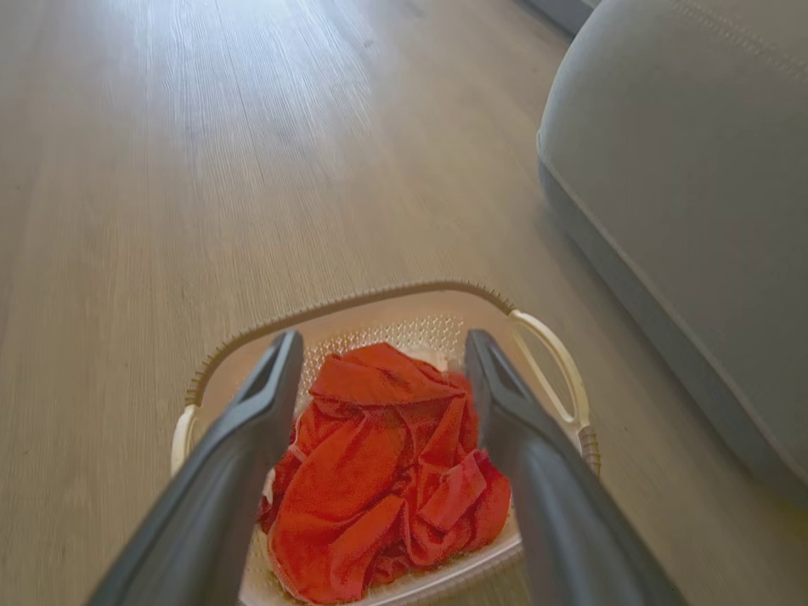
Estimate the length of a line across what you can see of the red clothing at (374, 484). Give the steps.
Physical span ≈ 18.6 cm
Edge pixels: (325, 361), (408, 570)
Span in the image = √((408 − 325)² + (570 − 361)²) = 225 px
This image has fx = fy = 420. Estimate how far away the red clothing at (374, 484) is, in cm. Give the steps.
Depth = focal length × physical span / span in the image = 420 × 18.6 / 225 = 34.7 cm
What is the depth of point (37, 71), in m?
0.890
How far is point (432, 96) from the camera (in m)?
0.885
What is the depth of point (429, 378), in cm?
40.5
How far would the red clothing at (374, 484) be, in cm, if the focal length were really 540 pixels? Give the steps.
Depth = focal length × physical span / span in the image = 540 × 18.6 / 225 = 44.6 cm
